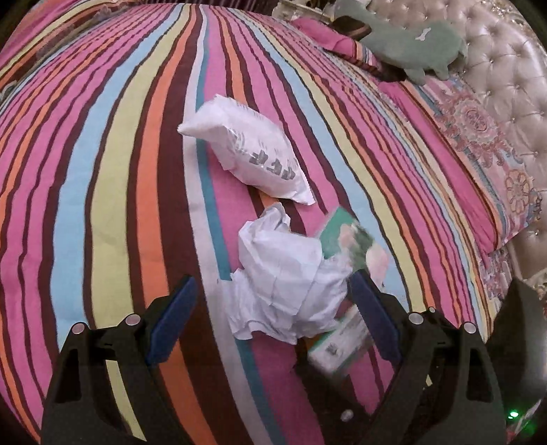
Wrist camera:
Would you say the crumpled white paper at <288, 283> is behind the striped bedspread at <98, 167>, depth-wise, from the camera's view? -> nope
Would you say point <419, 353> is behind the white printed packet at <249, 153>, depth-wise, from the camera's view? -> nope
Would you say point <121, 68> is behind point <344, 58>, depth-wise, from the camera's view? -> nope
Would you say point <328, 295> is behind point <339, 260>, depth-wise, from the camera's view? -> nope
Would you say point <147, 321> is behind point <426, 207>, depth-wise, from the camera's view? -> nope
The striped bedspread at <98, 167> is how far from the crumpled white paper at <288, 283> in centimeters? -> 17
Give the 3D distance separating the white printed packet at <249, 153> and point <344, 58>. Measure in centimeters. -> 81
